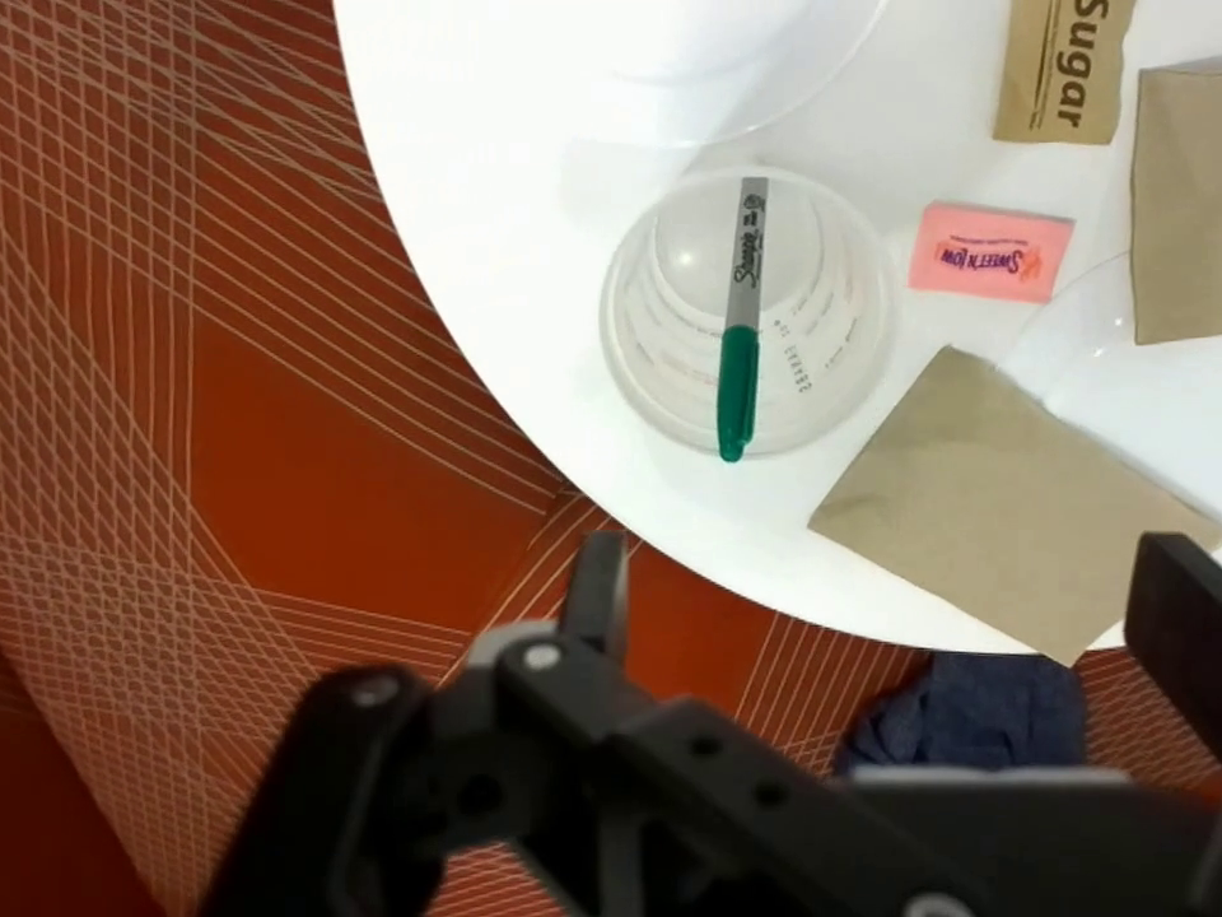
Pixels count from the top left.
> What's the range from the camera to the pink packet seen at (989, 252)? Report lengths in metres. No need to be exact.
0.39 metres
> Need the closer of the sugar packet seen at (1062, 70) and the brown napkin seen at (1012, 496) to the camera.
the sugar packet
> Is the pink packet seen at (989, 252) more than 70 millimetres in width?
no
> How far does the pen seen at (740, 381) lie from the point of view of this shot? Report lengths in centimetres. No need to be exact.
30 centimetres
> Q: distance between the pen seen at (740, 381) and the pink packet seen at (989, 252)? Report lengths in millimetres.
152 millimetres
